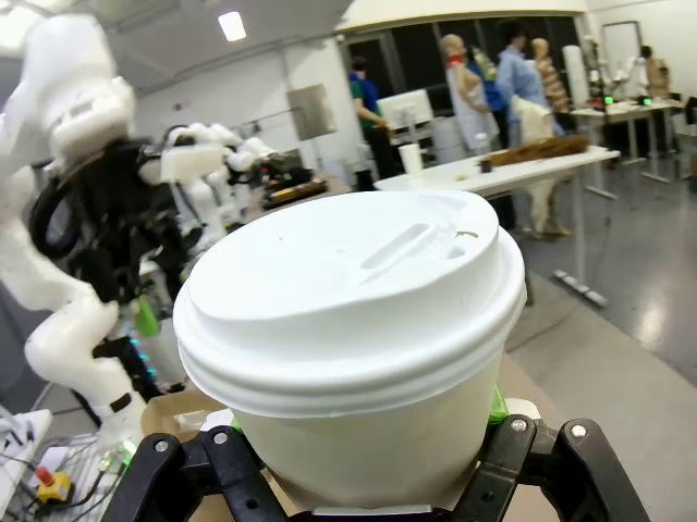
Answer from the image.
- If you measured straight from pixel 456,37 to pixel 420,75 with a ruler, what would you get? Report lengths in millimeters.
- Approximately 3634 millimeters.
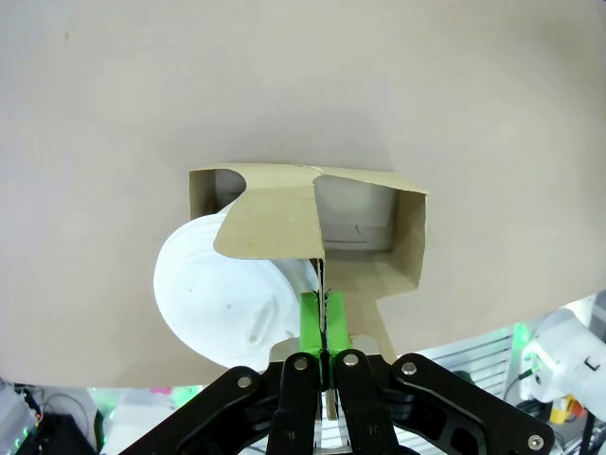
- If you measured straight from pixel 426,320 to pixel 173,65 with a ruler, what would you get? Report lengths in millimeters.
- Approximately 395 millimeters.
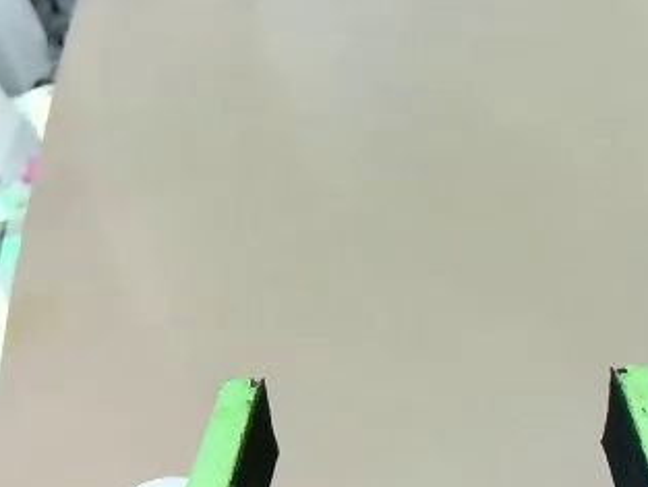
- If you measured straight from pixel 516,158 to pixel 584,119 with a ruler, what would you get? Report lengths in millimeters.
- Approximately 58 millimeters.
